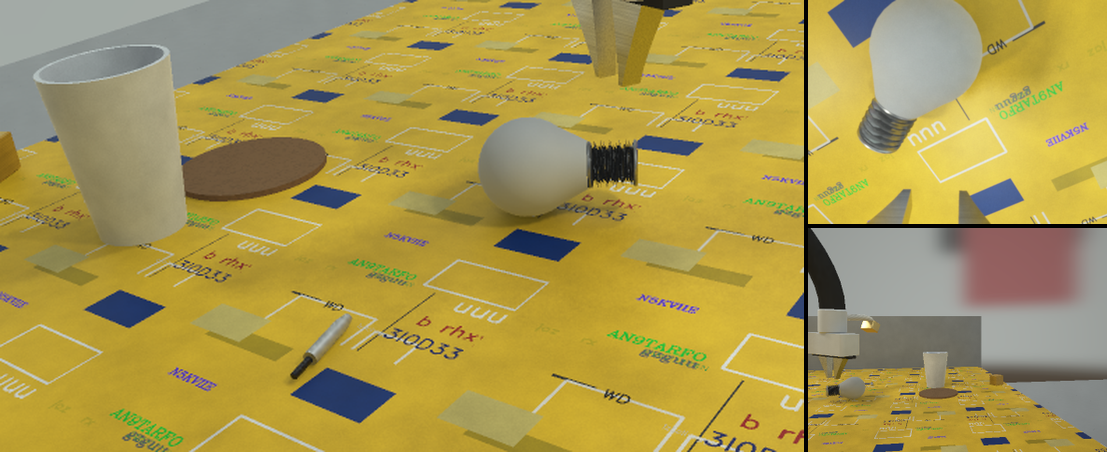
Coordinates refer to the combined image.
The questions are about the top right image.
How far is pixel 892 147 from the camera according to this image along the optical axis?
0.495 feet

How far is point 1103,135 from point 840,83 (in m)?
0.171

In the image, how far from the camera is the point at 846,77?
174 millimetres

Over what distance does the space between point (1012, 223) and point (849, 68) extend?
16.2 cm

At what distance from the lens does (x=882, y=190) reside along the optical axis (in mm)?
208

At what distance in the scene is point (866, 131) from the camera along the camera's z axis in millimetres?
149

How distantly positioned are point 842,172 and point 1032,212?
0.469ft

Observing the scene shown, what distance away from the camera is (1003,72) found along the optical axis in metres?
0.166

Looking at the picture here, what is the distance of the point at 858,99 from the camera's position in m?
0.180

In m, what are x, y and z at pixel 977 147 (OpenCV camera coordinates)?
(0.013, 0.024, 0.189)

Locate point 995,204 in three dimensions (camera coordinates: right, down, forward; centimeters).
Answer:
(2.8, 6.9, 20.8)

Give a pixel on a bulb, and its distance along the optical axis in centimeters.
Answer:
(917, 67), 11.3 centimeters

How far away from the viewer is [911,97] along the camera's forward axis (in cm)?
12.4

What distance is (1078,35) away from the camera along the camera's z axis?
0.509 feet
